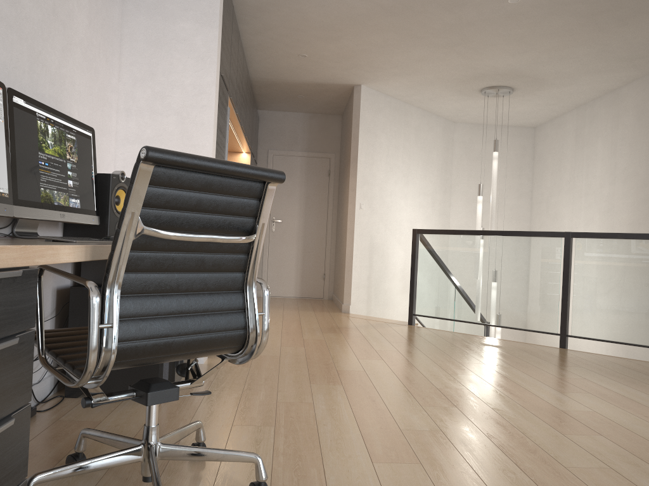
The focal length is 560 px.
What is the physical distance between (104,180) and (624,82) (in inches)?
222

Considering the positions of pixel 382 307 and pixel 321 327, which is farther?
pixel 382 307

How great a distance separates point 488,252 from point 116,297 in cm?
444

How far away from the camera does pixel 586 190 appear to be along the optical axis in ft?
22.4

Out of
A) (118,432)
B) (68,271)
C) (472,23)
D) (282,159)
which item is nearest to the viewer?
(118,432)

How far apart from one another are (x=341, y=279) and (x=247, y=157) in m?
1.90

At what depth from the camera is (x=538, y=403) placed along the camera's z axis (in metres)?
2.97

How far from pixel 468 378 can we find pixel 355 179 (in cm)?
354

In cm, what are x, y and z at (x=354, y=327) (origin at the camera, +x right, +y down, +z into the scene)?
(29, 82, 546)

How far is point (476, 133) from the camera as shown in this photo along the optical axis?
8329mm

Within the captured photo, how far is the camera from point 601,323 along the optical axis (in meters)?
4.64

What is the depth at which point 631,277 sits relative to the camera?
14.8 ft

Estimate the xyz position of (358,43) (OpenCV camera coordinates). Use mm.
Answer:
(320, -1880, 5300)

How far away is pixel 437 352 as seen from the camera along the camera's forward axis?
431 centimetres

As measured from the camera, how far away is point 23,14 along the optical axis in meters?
2.25

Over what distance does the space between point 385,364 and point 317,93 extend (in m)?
4.33

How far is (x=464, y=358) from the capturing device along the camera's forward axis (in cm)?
414

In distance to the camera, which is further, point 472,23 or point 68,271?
point 472,23

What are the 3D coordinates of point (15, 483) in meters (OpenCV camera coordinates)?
(-0.61, 0.47, 1.10)

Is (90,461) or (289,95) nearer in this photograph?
(90,461)

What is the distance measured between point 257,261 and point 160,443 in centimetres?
61

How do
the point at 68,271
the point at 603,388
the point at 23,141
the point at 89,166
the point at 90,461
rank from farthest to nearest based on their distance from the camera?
1. the point at 603,388
2. the point at 68,271
3. the point at 89,166
4. the point at 23,141
5. the point at 90,461

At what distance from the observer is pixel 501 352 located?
4.48 meters
